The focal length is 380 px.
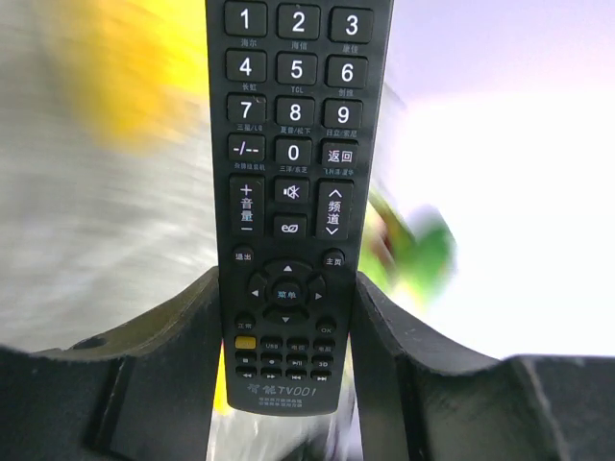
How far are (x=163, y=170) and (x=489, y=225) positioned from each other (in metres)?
0.746

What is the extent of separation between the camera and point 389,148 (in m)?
0.888

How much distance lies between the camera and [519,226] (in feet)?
2.640

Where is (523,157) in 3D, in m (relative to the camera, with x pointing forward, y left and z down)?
(0.823, -0.479, -0.166)

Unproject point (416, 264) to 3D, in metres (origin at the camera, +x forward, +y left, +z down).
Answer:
(0.544, -0.160, 0.046)

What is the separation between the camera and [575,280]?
2.447ft

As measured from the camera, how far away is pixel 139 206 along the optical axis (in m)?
0.277

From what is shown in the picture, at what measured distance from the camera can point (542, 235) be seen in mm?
784

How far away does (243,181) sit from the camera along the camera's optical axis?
11.1cm

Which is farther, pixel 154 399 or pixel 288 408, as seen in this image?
pixel 288 408

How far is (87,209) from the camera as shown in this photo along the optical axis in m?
0.241

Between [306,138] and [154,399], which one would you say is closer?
[154,399]

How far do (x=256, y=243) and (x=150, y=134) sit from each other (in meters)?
0.199

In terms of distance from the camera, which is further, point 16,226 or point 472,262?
point 472,262

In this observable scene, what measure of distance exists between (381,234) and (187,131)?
1.222 feet

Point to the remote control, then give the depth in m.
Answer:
(293, 144), 0.107 m

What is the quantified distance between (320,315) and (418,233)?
49.2cm

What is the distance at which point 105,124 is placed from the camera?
0.244 meters
